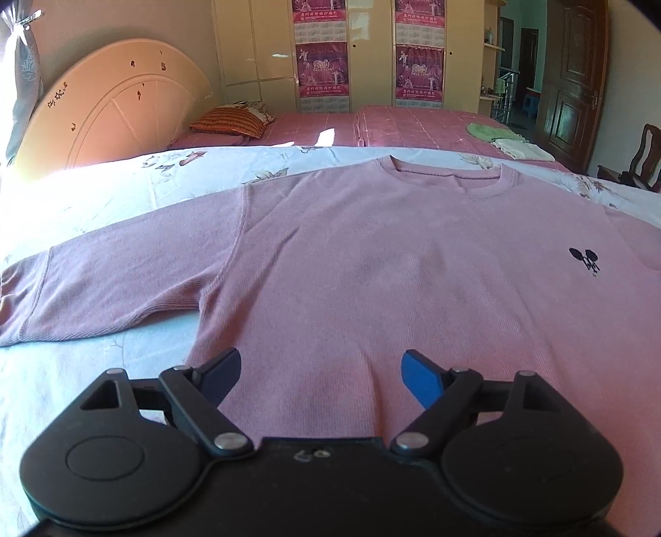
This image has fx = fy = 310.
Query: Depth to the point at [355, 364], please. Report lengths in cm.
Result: 18.1cm
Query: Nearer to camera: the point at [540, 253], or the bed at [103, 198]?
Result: the point at [540, 253]
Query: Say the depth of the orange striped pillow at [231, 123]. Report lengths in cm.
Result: 141.3cm
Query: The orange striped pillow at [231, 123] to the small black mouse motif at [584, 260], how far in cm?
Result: 160.9cm
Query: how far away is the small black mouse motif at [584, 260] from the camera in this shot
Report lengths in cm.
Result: 24.0cm
